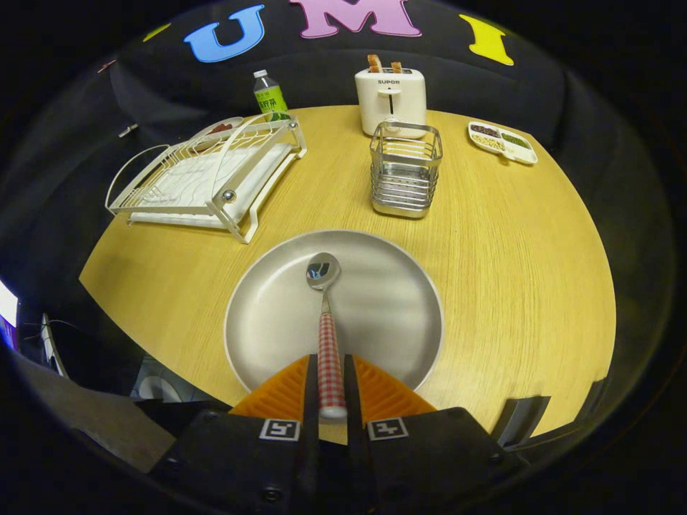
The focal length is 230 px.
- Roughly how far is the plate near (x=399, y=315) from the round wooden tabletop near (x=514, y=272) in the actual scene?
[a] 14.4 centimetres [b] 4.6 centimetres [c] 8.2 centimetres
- [a]
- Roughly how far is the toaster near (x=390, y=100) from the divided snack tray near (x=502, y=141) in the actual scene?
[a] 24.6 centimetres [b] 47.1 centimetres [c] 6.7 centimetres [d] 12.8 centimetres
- [a]
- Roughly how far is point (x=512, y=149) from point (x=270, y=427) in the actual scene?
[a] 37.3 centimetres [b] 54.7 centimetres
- [b]
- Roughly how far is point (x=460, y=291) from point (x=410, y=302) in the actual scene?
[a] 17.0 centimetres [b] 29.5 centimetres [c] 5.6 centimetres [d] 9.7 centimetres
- [c]
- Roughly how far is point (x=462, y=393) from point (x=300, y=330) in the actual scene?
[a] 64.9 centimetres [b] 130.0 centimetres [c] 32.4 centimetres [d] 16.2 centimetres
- [d]
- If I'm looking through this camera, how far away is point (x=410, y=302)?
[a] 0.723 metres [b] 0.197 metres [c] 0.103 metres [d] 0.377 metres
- [b]
